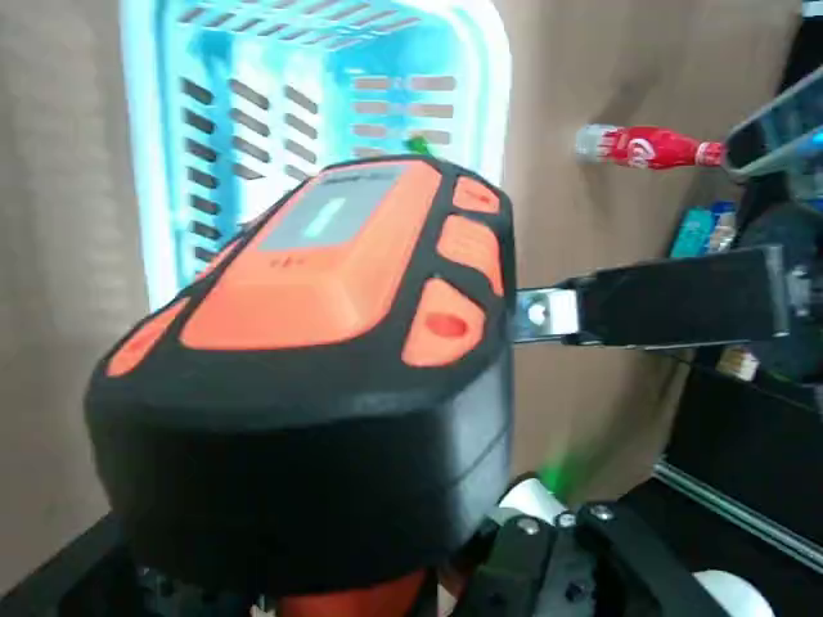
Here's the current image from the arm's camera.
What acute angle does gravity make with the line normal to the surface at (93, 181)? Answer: 0°
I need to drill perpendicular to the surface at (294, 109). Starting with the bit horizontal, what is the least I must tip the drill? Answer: 81°
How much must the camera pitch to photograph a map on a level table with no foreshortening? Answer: 43°
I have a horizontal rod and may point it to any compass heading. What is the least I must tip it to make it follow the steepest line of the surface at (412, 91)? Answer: 85°
